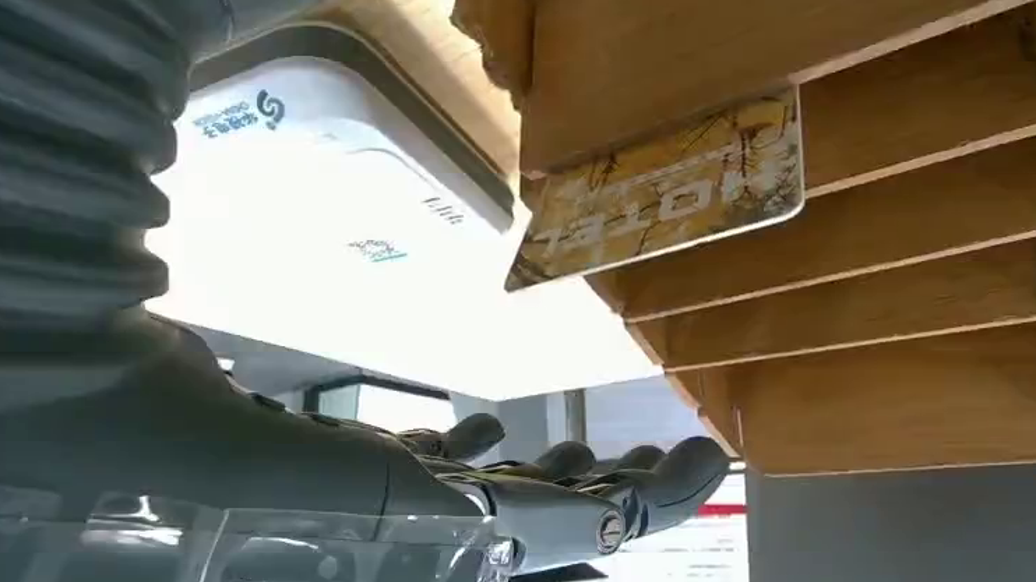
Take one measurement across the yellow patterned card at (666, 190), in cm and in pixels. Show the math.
True size ≈ 5.4 cm
Edge pixels: (526, 233), (801, 149)
Apparent size = √((801 - 526)² + (233 - 149)²) = 288 px
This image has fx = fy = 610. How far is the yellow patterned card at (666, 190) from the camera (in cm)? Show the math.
Distance from the camera = focal length × true size / apparent size = 610 × 5.4 / 288 = 11.4 cm
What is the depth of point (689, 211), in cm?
9.9
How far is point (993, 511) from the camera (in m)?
0.254
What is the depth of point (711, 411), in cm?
20.8
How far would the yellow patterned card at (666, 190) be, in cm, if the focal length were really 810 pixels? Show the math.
Distance from the camera = focal length × true size / apparent size = 810 × 5.4 / 288 = 15.2 cm
